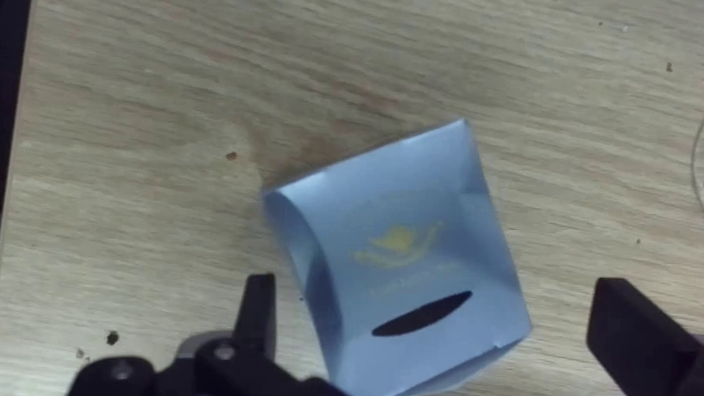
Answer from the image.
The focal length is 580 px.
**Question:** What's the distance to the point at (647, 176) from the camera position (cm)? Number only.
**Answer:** 25.8

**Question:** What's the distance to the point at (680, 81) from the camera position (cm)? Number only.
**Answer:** 25.6

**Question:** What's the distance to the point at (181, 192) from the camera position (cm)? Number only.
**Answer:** 23.2

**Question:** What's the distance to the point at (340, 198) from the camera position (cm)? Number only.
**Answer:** 15.3

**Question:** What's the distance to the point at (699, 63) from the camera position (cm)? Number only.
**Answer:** 25.6

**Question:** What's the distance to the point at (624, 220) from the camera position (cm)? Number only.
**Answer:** 25.8

